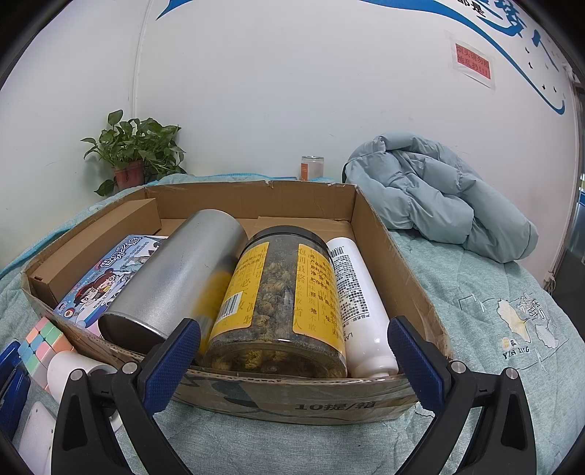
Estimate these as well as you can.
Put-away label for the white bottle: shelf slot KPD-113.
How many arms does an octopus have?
An octopus has eight arms.

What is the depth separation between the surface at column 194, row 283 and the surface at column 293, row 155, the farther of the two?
67.1 cm

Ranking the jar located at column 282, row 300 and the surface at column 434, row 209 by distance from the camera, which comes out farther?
the surface at column 434, row 209

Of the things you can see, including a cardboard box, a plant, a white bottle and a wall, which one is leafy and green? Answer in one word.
Plant

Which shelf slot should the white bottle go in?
The white bottle should go in shelf slot KPD-113.

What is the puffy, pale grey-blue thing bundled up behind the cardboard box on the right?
A rolled-up quilt

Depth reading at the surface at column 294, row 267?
13.5 cm

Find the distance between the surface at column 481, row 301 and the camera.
21.7 cm

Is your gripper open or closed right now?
My gripper is open.

